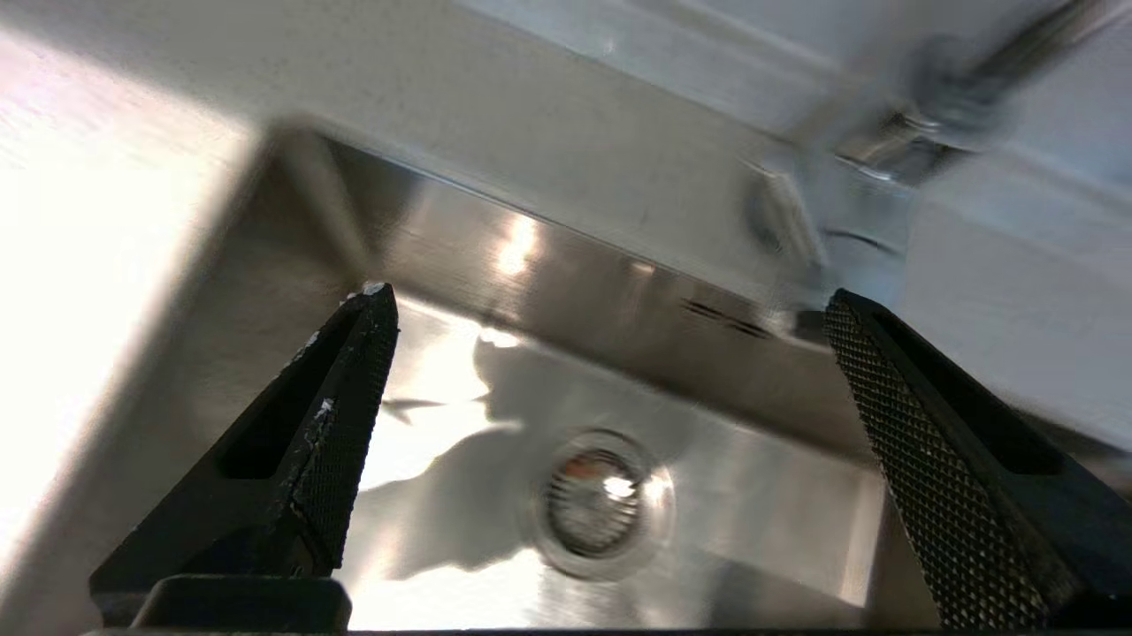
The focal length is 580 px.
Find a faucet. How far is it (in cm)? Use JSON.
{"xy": [838, 188], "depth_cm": 21.8}
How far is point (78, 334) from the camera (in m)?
0.239
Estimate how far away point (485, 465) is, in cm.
46.4
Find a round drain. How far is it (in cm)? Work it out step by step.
Location: (603, 491)
Opposite edges: (602, 430), (602, 578)
Span in pixels = 578 - 430 = 148 px
Physical span ≈ 11.7 cm
Distance = focal length × physical span / span in pixels = 580 × 11.7 / 148 = 45.9 cm
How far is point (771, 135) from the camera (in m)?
0.315
